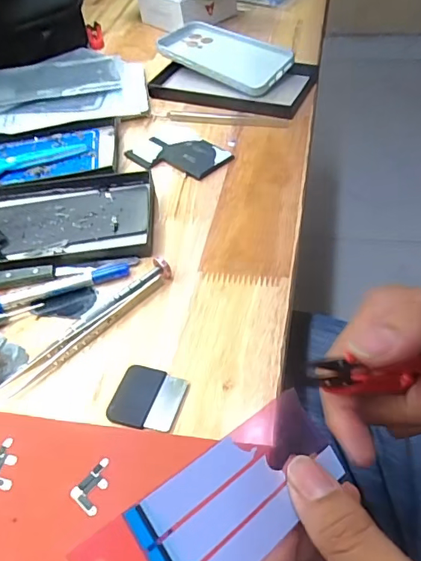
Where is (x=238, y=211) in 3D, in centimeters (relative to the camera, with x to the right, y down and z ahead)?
(2.5, -5.8, 40.0)

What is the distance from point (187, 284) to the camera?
0.35 metres

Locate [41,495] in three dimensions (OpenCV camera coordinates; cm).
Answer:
(-8.9, 11.5, 25.2)

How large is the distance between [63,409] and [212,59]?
465 mm

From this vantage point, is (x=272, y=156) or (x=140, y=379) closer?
(x=140, y=379)

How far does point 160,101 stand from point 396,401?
43.2cm

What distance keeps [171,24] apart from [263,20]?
12.8 cm

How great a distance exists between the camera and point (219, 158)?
17.62 inches

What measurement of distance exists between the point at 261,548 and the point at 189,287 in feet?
0.69

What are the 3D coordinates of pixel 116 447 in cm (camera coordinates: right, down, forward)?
(-5.2, 9.5, 26.6)

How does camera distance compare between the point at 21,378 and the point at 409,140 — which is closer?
the point at 21,378

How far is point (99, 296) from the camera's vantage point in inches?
13.95

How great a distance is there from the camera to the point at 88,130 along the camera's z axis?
1.641 feet

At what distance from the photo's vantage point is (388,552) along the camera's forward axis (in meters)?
0.15

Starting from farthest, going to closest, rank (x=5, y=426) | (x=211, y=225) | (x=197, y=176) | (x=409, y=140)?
1. (x=409, y=140)
2. (x=197, y=176)
3. (x=211, y=225)
4. (x=5, y=426)

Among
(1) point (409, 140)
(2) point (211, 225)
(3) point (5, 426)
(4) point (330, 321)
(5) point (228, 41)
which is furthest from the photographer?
(1) point (409, 140)

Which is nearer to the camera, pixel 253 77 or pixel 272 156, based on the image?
pixel 272 156

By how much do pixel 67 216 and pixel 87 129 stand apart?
0.447ft

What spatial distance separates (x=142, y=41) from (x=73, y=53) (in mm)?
103

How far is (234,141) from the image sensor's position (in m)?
0.47

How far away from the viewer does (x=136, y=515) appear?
15.1cm

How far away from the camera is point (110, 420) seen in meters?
0.28

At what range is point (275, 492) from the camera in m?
0.18
